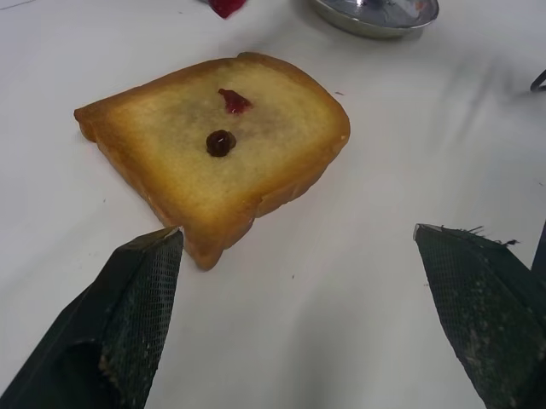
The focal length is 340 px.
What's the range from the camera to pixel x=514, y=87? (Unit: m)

0.305 m

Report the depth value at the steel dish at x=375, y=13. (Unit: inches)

13.1 in

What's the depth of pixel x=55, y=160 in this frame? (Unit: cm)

18.2 cm

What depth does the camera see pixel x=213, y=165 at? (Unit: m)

0.174 m

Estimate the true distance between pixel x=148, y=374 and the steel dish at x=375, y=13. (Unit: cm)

37.2 cm

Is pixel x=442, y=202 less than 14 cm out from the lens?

No

